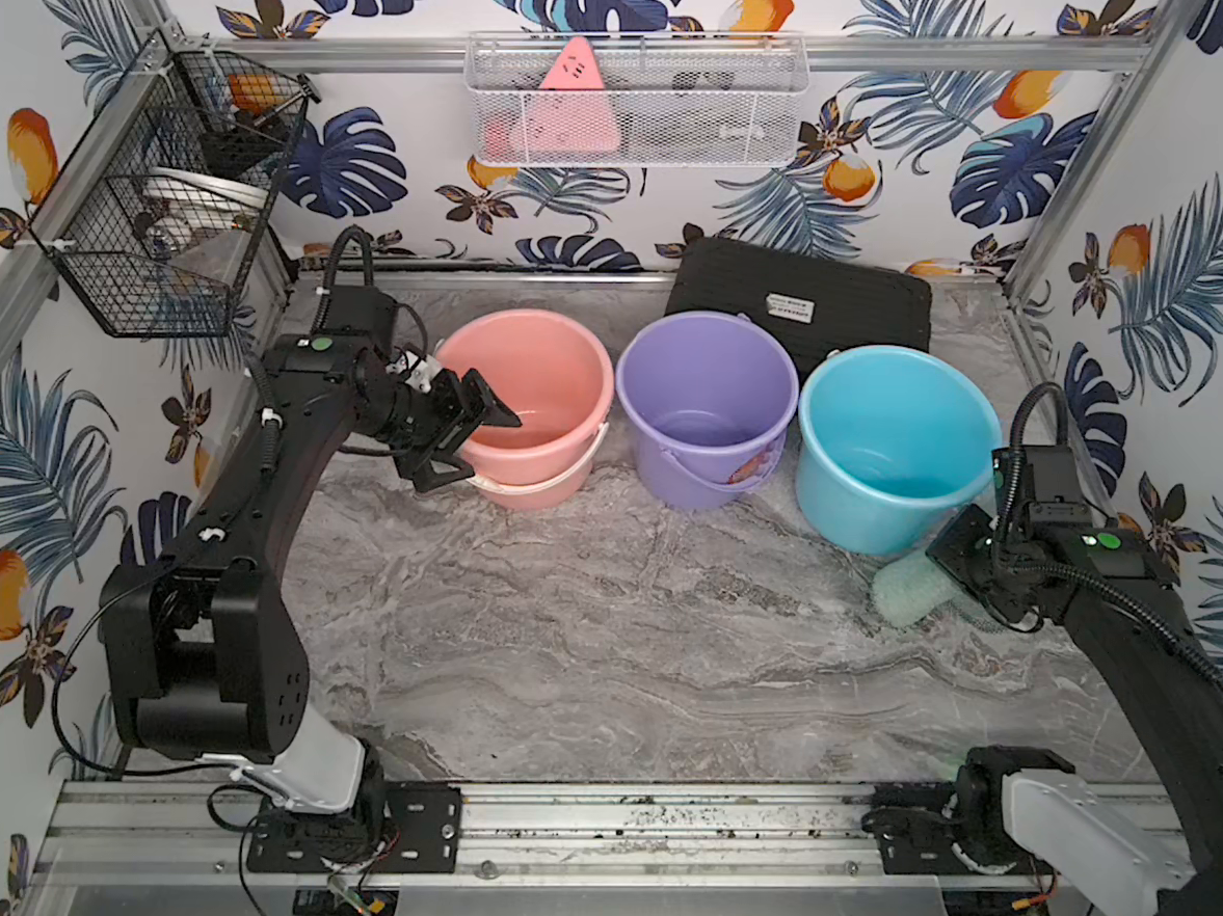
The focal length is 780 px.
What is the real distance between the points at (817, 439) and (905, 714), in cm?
31.0
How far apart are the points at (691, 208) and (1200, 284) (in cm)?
63.8
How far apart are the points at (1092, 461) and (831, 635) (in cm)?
50.2
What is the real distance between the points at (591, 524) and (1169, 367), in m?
0.73
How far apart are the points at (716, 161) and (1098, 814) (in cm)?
72.5
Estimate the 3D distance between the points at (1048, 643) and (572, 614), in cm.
54.3
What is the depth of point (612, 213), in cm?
118.4
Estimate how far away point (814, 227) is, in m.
1.20
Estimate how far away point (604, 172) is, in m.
1.12
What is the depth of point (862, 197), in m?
1.16
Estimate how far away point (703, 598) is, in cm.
91.4
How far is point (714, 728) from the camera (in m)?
0.83
